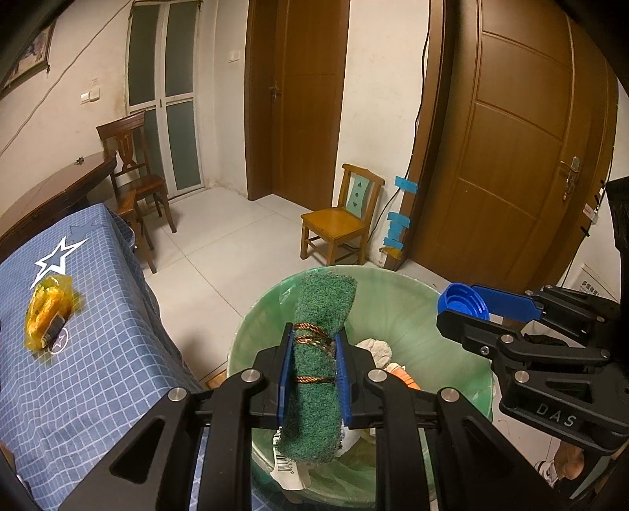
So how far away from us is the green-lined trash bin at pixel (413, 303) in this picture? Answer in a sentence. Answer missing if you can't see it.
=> The estimated depth of the green-lined trash bin at pixel (413, 303) from the camera is 255 millimetres.
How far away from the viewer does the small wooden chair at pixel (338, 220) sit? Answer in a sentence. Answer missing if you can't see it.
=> Seen from the camera, the small wooden chair at pixel (338, 220) lies at a depth of 1172 millimetres.
